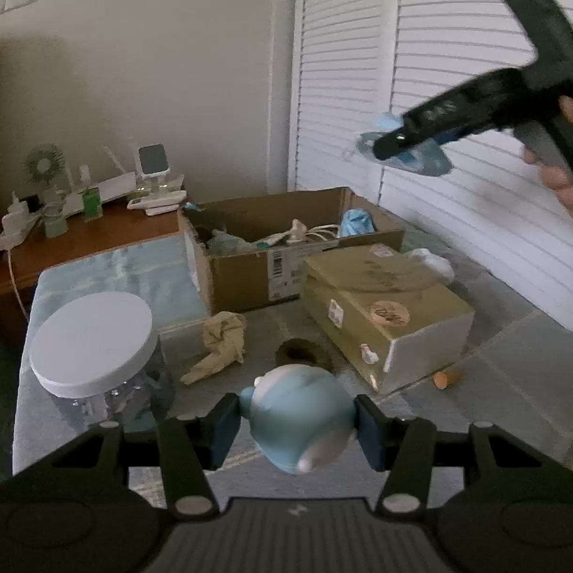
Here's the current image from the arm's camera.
1. How wide should I open the fingers to get around the box near column 381, row 306, in centimetres? No need to be exact.
14 centimeters
2. Which one is deeper in the image, the white lid near column 100, row 338 or the beige cloth near column 224, row 330?
the beige cloth
3. Compute the depth of the box near column 381, row 306 in camera coordinates. (Unit: centimetres) No need to be exact.
26 centimeters
4. Please report the distance between the lens and the light blue soft toy near column 300, row 413. (Unit: centimetres) No need to be exact.
12 centimeters
